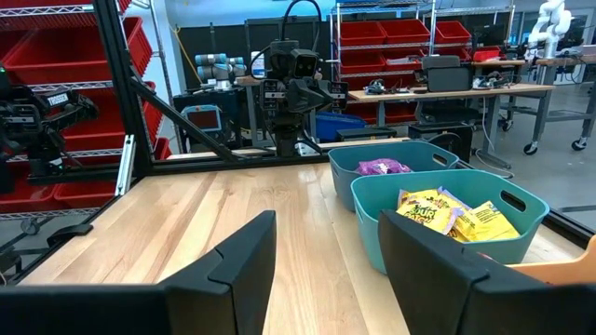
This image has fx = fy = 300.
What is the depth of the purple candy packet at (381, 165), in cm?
52.2
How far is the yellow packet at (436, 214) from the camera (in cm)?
36.8
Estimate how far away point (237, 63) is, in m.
2.993
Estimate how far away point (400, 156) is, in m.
0.607
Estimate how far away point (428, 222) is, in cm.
37.2
